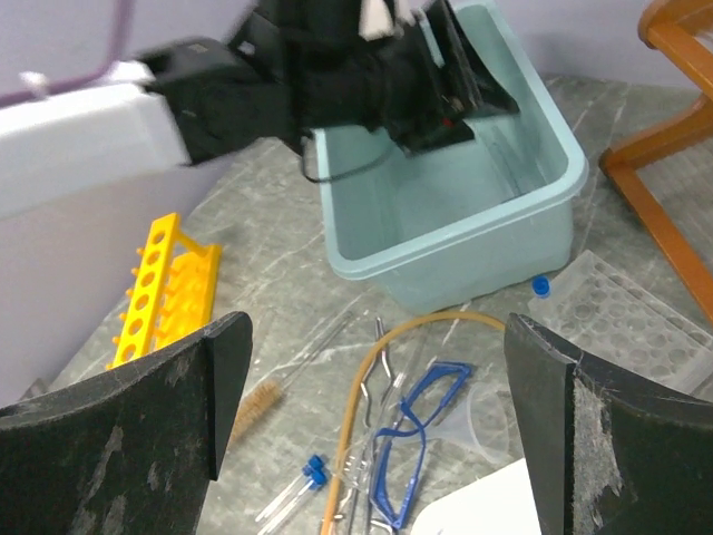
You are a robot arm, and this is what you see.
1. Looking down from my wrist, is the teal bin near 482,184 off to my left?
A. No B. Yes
A. No
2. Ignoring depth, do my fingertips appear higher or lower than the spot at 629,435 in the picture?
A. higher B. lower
A. higher
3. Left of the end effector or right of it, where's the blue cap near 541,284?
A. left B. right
B. right
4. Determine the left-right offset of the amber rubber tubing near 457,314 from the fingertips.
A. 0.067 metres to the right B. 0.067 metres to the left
A. 0.067 metres to the right
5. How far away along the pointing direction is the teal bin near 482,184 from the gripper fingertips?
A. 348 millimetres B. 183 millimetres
A. 348 millimetres
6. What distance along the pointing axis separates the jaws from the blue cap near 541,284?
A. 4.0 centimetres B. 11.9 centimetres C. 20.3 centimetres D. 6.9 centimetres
C. 20.3 centimetres
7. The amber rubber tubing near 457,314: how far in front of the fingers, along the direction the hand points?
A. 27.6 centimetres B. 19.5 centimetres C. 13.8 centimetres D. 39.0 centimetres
B. 19.5 centimetres
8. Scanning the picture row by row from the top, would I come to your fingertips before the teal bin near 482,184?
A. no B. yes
A. no
